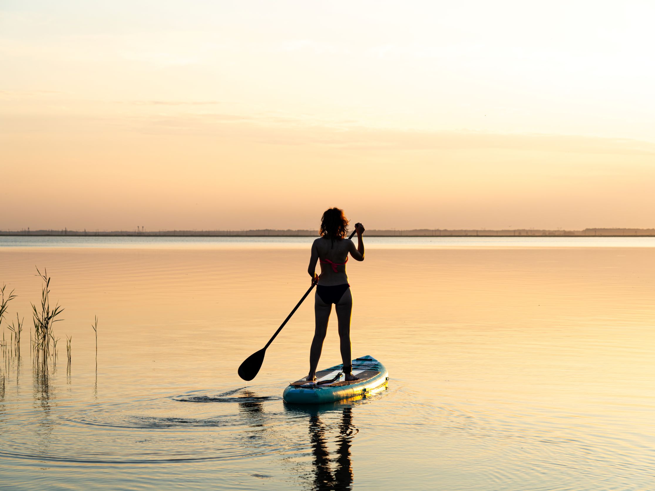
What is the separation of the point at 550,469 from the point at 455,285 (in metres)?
25.2

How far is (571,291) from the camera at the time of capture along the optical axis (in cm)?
2891

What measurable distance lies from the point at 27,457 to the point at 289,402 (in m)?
3.66

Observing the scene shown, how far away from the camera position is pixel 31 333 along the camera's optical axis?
1740 centimetres

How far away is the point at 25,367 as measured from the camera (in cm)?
1360

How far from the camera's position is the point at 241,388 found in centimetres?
1165

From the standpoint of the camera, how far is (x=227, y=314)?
21.4 m

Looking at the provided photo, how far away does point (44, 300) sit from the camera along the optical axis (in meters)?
15.3

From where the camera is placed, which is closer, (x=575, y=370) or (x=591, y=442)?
(x=591, y=442)

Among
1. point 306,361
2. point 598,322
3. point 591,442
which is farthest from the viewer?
point 598,322

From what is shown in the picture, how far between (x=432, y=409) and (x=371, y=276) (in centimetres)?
2829

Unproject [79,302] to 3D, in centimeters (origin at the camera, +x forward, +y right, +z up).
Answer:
(2429, -796, -183)

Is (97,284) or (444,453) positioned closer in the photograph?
(444,453)

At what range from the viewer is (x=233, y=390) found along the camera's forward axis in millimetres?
11465

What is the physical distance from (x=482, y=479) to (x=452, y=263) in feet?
158

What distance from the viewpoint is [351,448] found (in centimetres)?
830

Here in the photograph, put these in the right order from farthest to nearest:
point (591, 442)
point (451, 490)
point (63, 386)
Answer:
point (63, 386)
point (591, 442)
point (451, 490)

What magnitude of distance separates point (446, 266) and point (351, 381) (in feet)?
128

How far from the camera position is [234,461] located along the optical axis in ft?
25.5

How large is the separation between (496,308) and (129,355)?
40.6 feet

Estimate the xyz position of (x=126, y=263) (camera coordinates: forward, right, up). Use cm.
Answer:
(5204, -1385, -121)

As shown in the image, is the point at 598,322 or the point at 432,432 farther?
the point at 598,322

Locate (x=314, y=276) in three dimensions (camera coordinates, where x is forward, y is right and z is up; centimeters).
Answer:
(1124, -20, -46)
